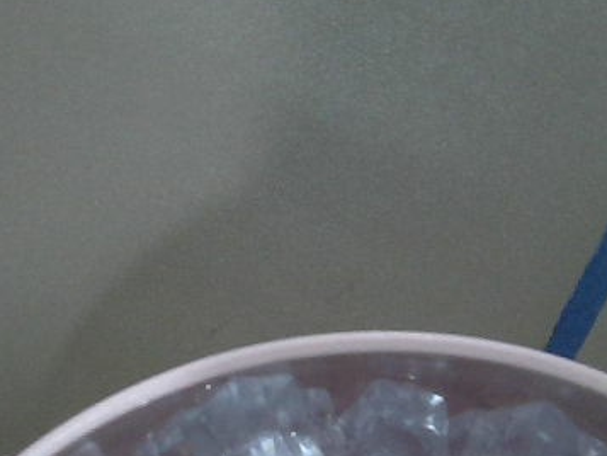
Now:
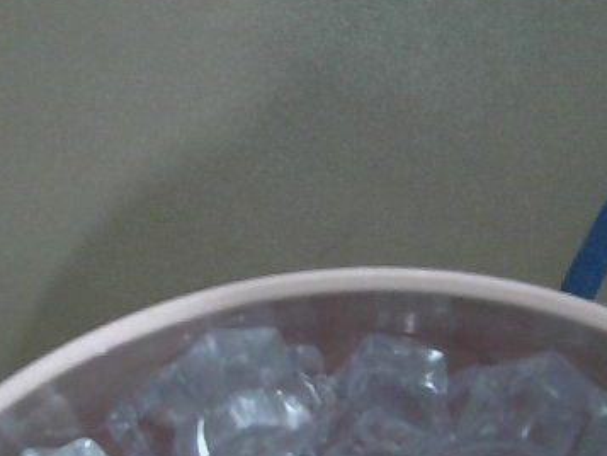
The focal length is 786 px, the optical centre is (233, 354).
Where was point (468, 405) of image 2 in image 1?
[467, 447]
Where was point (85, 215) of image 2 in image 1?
[109, 261]
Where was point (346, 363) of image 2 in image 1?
[354, 405]
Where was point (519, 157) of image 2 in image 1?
[514, 211]
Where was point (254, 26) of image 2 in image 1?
[268, 88]
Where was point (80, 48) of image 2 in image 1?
[107, 107]
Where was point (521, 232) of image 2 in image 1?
[515, 281]
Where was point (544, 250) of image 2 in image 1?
[537, 298]
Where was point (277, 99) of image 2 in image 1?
[290, 156]
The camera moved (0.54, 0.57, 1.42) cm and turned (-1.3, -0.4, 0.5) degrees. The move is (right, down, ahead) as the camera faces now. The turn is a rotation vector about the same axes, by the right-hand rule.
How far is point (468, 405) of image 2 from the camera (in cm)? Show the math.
In image 1: (467, 447)
Lens distortion: small
Corrected for the turn = (467, 447) rotated by (1.3, 0.4, -0.5) degrees = (473, 427)
Disparity in y = 427 − 405 = 22 px
Pixels from centre = 427 − 354 = 73 px
Depth = (focal length × move down − pixels from centre × move ahead) ÷ disparity = (786 × 0.57 − 73 × 1.42) ÷ 22 = (448.02 − 103.66) ÷ 22 = 344.36 ÷ 22 = 15.7 cm
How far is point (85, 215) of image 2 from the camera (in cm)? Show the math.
In image 1: (109, 261)
Lens distortion: small
Corrected for the turn = (109, 261) rotated by (1.3, 0.4, -0.5) degrees = (113, 244)
Disparity in y = 244 − 215 = 29 px
Pixels from centre = 244 − 354 = -110 px
Depth = (focal length × move down − pixels from centre × move ahead) ÷ disparity = (786 × 0.57 − (-110) × 1.42) ÷ 29 = (448.02 − (-156.2)) ÷ 29 = 604.22 ÷ 29 = 20.8 cm
